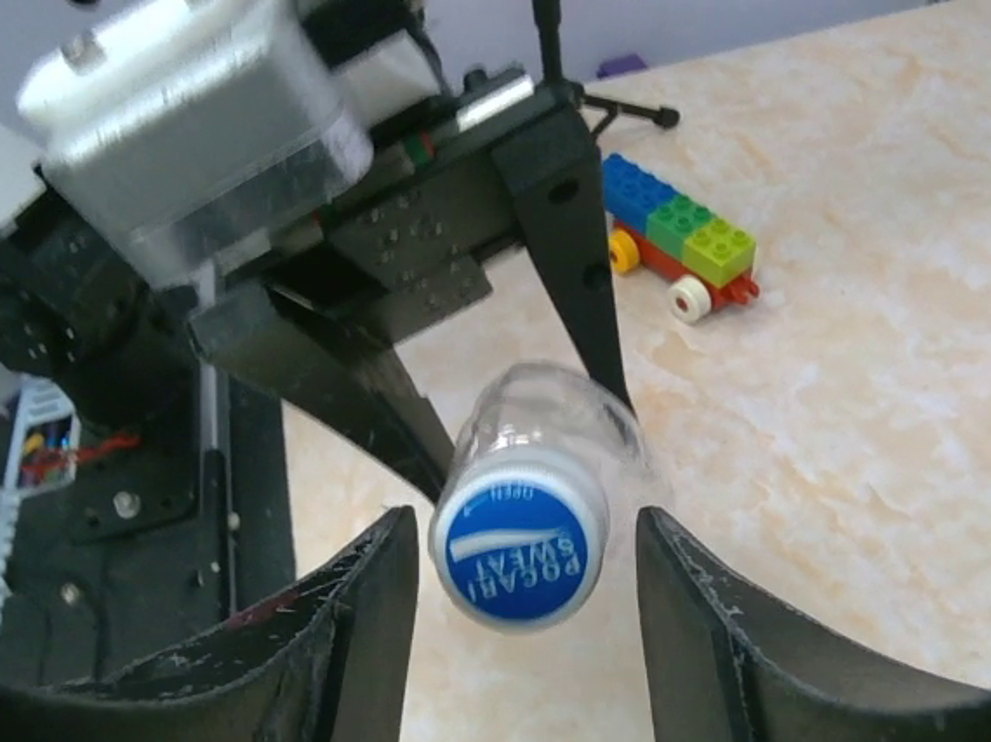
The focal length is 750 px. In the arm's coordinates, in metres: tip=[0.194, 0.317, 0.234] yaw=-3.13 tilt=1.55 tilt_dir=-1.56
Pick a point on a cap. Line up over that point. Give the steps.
Cap: pixel (518, 529)
Going straight down, the gripper lands at: (528, 525)
Error right in the picture: about 0.000 m
Error up in the picture: about -0.012 m
Picture right, in the arm's axes = (cos(yaw), sin(yaw)) = (cos(-3.13), sin(-3.13)) = (-1.000, -0.012)
Picture up, in the arm's axes = (-sin(yaw), cos(yaw)) = (0.012, -1.000)
Move = error right * picture right + error up * picture up = 0.000 * (-1.000, -0.012) + (-0.012) * (0.012, -1.000) = (0.000, 0.012) m
Goal = tip + move = (0.194, 0.317) + (0.000, 0.012) = (0.194, 0.329) m
Length of the move = sqrt(0.000^2 + 0.012^2) = 0.012 m
Lined up before the move (within 0.02 m)? 0.012 < 0.02, so yes
